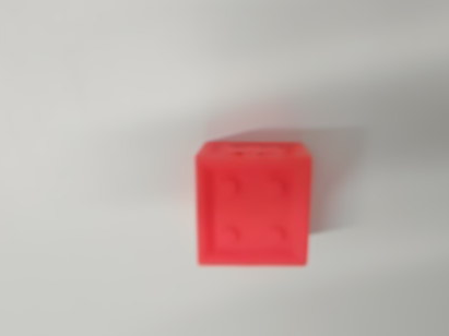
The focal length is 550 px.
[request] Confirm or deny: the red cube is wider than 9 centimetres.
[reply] no
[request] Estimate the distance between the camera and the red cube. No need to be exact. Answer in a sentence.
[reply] The distance from the camera to the red cube comes out to 26 centimetres.
